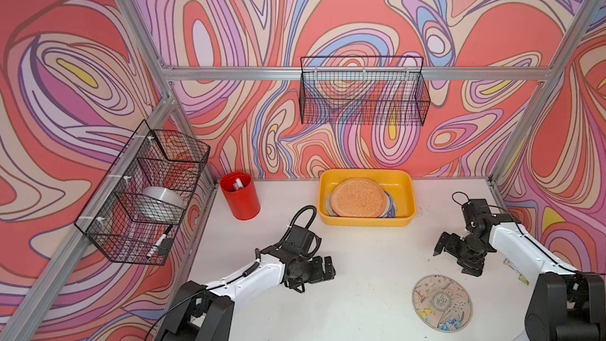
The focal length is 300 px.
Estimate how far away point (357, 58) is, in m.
0.910
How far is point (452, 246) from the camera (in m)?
0.817
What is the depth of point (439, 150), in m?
1.171
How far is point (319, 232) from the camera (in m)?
1.103
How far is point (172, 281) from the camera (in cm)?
99.4
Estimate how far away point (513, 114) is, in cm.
105.1
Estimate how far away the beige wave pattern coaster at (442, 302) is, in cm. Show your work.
Edges: (442, 275), (442, 330)
True size ≈ 16.9 cm
Apparent size = 330 − 275 = 55 px
Depth = focal length × true size / apparent size = 300 × 16.9 / 55 = 92.2 cm
